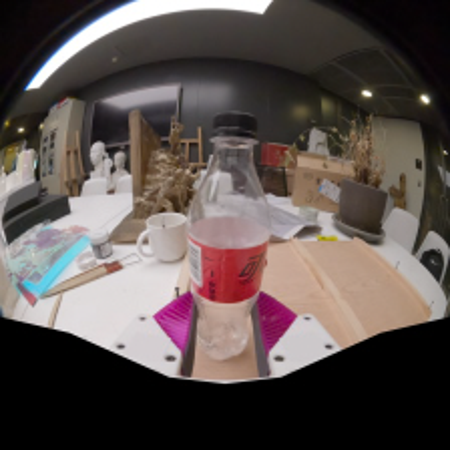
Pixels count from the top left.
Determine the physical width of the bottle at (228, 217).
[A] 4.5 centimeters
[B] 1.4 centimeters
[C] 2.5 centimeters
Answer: [A] 4.5 centimeters
